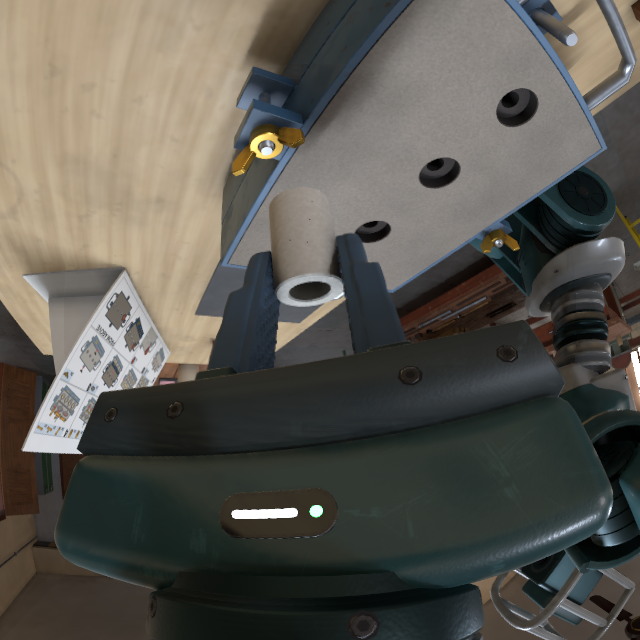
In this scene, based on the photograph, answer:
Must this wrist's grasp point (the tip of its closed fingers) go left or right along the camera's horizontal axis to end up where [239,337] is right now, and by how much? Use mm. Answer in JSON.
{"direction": "left", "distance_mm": 19}

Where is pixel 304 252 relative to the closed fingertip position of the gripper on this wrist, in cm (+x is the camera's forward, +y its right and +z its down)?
(-2.2, 0.0, 0.1)

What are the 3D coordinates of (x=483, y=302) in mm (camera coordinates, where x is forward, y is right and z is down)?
(2389, 1309, -140)

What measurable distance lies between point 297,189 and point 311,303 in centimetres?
5.3

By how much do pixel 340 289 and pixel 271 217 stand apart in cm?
4.7

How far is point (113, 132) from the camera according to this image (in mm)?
216

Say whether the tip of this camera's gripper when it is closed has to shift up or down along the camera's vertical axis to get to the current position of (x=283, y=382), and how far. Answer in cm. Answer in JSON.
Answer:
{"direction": "down", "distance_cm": 4.0}

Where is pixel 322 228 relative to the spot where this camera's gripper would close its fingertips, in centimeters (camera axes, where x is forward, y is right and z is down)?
(-1.5, 0.7, -1.1)

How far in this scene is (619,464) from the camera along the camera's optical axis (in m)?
0.191

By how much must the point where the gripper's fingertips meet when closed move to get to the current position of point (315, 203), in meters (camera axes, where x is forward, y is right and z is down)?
(-0.010, 0.004, -0.025)

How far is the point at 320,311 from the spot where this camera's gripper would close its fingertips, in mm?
527

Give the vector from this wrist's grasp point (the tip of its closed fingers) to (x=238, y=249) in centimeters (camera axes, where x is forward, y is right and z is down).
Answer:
(11.4, -6.3, -3.2)

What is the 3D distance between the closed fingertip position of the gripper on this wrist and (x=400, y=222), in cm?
14.1

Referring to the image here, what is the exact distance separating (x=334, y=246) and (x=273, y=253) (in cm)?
2.6

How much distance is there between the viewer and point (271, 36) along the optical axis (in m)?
0.172

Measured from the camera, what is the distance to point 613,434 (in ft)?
0.843

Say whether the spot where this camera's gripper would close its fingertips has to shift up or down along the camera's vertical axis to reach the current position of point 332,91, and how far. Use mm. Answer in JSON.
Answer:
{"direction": "up", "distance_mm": 90}

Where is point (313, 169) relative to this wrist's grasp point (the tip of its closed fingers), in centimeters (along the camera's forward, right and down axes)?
(4.3, 0.2, -6.8)

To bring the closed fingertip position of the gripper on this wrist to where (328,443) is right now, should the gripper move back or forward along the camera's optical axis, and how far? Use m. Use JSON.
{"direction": "back", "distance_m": 0.095}

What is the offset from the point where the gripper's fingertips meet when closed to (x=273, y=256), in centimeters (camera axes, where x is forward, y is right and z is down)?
(-1.2, -1.4, 0.0)
